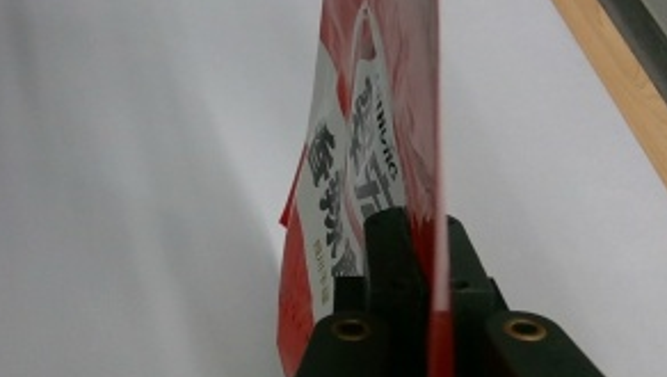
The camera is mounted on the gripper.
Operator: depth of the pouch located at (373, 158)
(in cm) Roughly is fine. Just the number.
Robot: 13
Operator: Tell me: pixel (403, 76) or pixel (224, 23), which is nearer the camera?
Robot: pixel (403, 76)
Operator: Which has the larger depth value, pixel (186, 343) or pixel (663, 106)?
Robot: pixel (663, 106)
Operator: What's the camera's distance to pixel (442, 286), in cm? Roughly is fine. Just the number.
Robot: 8
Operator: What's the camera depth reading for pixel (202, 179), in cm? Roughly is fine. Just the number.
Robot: 34
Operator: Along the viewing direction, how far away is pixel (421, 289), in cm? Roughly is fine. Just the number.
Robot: 8
